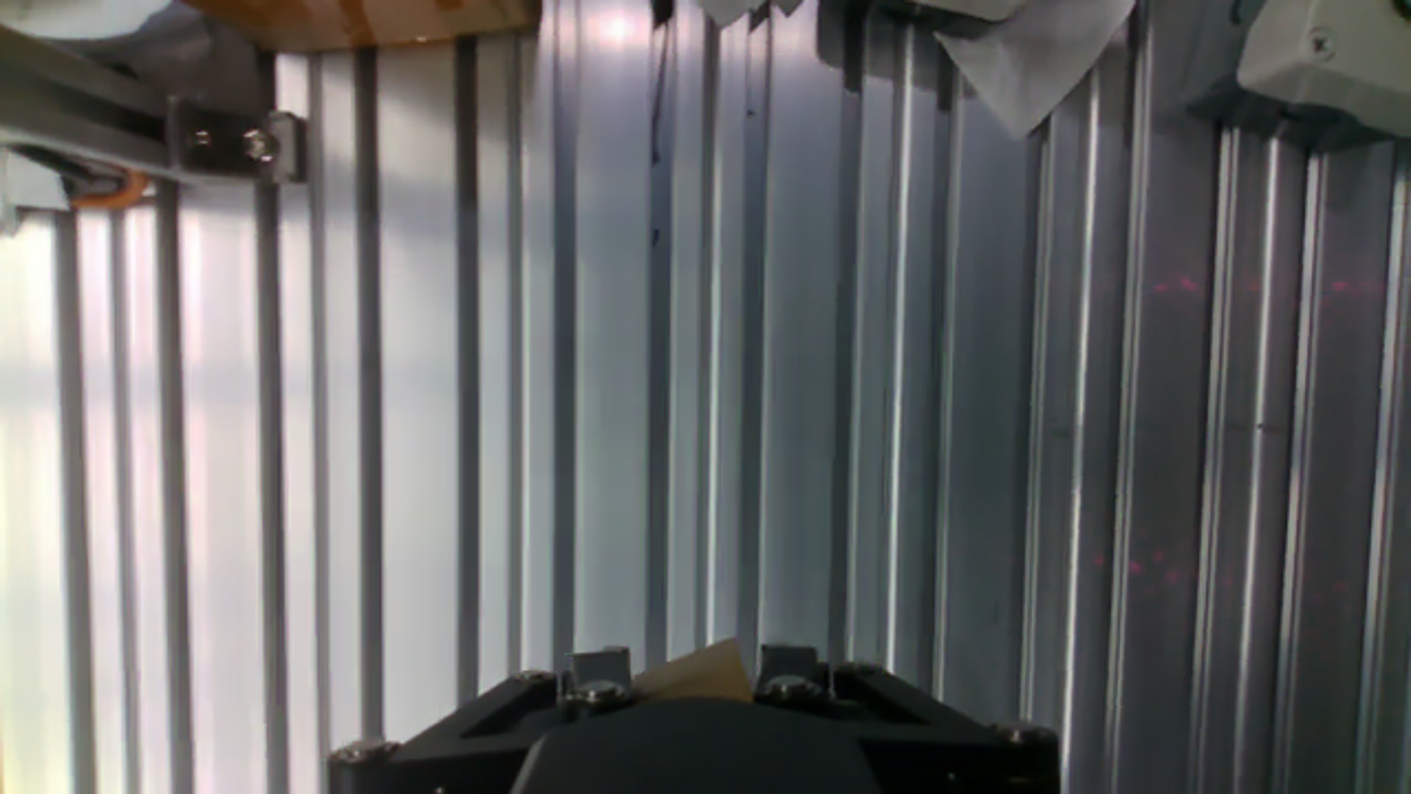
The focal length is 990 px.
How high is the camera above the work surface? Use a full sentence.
The lens's height over the work surface is 420 mm.

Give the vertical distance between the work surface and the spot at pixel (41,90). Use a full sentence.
Relative to the work surface, the height of the spot at pixel (41,90) is 112 mm.

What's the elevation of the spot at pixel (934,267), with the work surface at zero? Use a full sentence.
Measured up from the work surface, the spot at pixel (934,267) is at 0 mm.

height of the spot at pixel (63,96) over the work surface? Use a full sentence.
The spot at pixel (63,96) is 101 mm above the work surface.

